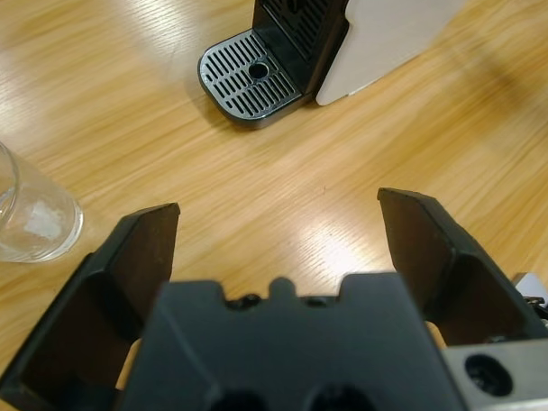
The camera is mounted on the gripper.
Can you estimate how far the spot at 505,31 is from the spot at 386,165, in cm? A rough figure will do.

Around 32 centimetres, point to point.

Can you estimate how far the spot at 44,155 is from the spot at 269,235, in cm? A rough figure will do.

Around 20 centimetres, point to point.

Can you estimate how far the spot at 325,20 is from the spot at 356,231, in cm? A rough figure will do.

Around 18 centimetres, point to point.

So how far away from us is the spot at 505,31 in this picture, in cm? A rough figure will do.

Its depth is about 39 centimetres.

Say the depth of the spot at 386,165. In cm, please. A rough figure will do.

About 29 centimetres from the camera.

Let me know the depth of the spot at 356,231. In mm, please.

It's about 264 millimetres away.

